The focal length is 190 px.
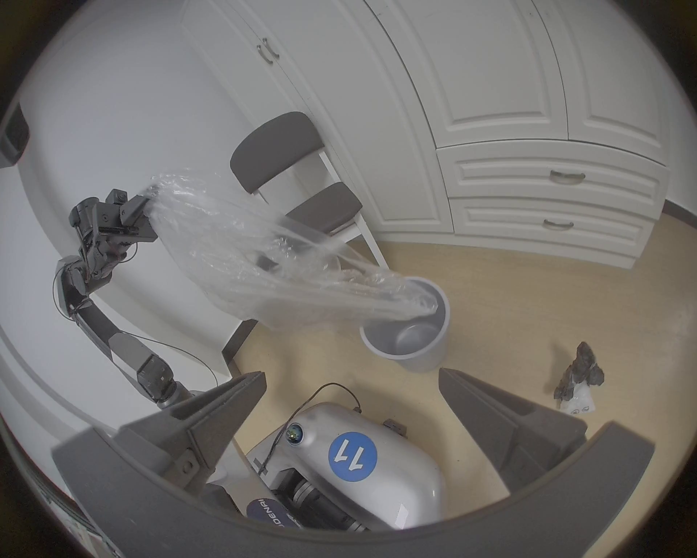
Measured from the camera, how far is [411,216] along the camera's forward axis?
0.788 m

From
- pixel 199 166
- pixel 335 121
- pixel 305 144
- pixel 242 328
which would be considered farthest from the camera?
pixel 242 328

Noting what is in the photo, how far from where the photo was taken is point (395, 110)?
0.450 meters

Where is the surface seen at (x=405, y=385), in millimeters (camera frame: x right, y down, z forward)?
(182, 336, 536)

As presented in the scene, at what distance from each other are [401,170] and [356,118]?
0.810 feet

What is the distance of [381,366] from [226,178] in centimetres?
118.9

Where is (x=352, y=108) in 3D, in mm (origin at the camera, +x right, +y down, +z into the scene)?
(13, -582, 503)

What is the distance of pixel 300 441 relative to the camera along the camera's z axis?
316mm

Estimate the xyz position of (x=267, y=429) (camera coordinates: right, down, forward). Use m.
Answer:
(-0.349, 0.648, 0.638)

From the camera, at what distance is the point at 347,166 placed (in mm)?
738

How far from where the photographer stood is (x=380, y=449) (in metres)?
0.264

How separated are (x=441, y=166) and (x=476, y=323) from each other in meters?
0.530

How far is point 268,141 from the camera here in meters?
0.607

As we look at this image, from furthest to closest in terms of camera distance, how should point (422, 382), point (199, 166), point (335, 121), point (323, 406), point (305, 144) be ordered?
point (199, 166) > point (305, 144) > point (335, 121) > point (422, 382) > point (323, 406)

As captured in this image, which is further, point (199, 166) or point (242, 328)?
point (242, 328)

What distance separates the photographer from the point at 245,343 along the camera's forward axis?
43.02 inches

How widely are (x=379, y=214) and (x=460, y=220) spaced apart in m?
0.380

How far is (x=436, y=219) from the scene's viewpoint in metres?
0.723

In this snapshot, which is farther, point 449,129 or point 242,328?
point 242,328

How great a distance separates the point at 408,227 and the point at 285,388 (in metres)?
0.930

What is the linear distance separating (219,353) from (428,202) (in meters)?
1.379

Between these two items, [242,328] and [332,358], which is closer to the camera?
[332,358]

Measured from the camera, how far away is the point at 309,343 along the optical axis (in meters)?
0.848
